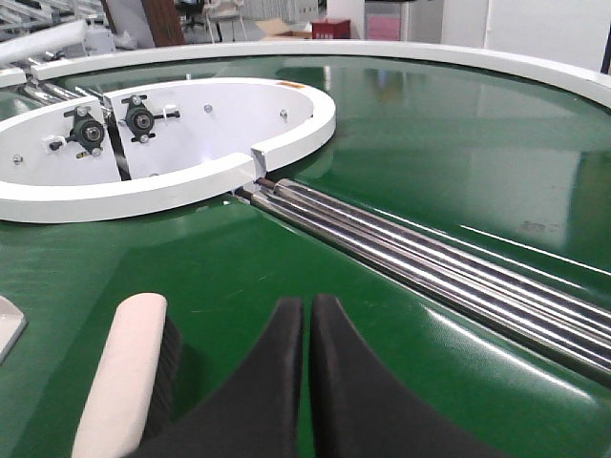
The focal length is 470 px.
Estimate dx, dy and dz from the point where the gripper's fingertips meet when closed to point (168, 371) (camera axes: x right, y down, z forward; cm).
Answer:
(-9.7, 8.2, 21.7)

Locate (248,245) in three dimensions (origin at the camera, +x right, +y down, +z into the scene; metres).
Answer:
(-0.062, 0.034, 0.517)

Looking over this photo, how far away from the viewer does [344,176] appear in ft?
2.209

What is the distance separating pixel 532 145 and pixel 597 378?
471mm

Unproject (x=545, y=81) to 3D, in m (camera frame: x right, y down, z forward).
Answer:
(0.514, -0.286, 1.020)

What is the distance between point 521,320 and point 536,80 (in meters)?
0.839

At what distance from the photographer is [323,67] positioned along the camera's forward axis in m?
1.345

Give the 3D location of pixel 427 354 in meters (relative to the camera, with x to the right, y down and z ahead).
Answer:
(0.092, 0.106, 0.360)

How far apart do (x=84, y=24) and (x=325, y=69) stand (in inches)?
40.97

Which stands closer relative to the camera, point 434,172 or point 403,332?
point 403,332

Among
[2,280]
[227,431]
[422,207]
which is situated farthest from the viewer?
[422,207]

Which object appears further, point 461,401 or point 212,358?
point 212,358

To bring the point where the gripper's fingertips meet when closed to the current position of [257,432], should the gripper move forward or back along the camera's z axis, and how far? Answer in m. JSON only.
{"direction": "back", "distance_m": 0.057}

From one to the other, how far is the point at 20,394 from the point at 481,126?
75.1 cm

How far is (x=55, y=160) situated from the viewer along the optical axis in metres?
0.936

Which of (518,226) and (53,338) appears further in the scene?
(518,226)

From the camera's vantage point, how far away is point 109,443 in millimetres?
247

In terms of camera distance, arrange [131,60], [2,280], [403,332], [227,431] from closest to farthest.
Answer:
1. [227,431]
2. [403,332]
3. [2,280]
4. [131,60]

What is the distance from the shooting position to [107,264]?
1.642ft

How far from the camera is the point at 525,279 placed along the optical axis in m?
0.436

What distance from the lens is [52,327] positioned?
41.9cm

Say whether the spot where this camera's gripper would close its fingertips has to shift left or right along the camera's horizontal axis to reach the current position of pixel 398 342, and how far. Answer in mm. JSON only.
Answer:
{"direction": "right", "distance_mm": 73}

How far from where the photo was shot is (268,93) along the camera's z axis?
1.027 metres

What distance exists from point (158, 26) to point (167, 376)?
1.857 m

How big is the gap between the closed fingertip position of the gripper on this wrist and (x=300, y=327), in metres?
0.023

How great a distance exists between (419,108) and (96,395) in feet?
2.664

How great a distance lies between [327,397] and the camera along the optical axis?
0.264 ft
